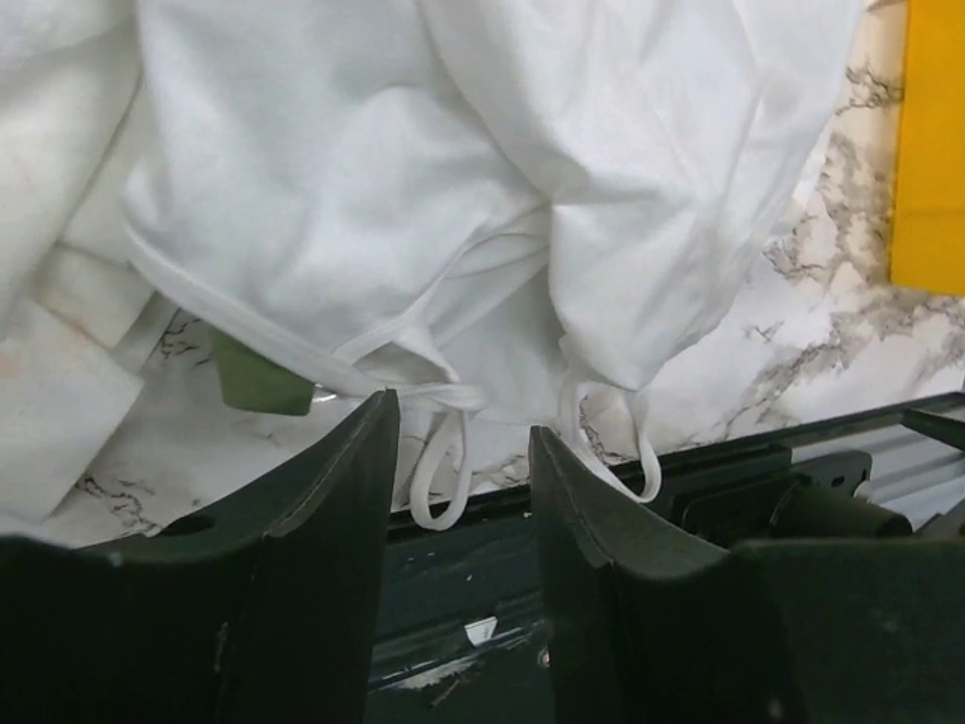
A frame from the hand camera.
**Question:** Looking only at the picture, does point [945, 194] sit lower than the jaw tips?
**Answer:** no

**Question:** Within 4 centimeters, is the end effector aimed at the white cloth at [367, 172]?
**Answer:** no

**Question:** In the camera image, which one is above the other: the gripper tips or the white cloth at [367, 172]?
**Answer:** the white cloth at [367, 172]

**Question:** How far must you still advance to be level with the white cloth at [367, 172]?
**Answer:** 5.0 centimeters

